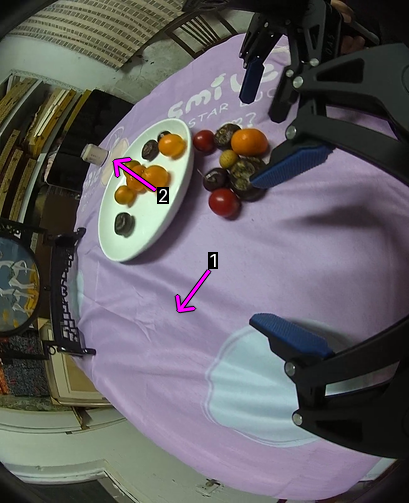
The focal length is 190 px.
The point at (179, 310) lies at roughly 0.216 metres from the camera.
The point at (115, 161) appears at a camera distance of 0.473 metres.
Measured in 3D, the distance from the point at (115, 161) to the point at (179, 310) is 0.470 metres.
